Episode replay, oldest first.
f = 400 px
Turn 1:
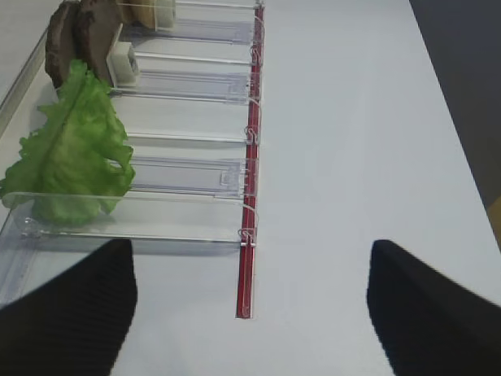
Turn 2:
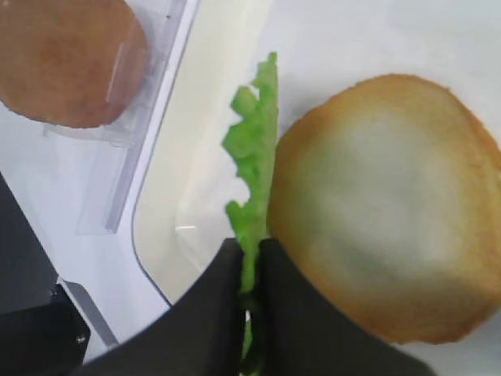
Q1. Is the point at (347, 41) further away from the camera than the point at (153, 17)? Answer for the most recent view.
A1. No

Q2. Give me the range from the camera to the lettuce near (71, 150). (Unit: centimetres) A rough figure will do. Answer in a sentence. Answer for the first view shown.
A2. The z-distance from the camera to the lettuce near (71, 150) is 29 centimeters.

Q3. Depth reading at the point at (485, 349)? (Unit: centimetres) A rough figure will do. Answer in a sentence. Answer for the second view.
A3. The point at (485, 349) lies at roughly 13 centimeters from the camera.

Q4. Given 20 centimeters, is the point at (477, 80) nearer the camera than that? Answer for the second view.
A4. Yes

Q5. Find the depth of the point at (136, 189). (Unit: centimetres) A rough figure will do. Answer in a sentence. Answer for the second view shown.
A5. The range from the camera to the point at (136, 189) is 29 centimeters.

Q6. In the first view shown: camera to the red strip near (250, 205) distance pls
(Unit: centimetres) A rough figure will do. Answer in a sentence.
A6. The photo places the red strip near (250, 205) at a depth of 34 centimeters.

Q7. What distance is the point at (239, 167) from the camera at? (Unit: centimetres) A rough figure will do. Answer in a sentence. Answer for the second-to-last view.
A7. Seen from the camera, the point at (239, 167) lies at a depth of 36 centimeters.

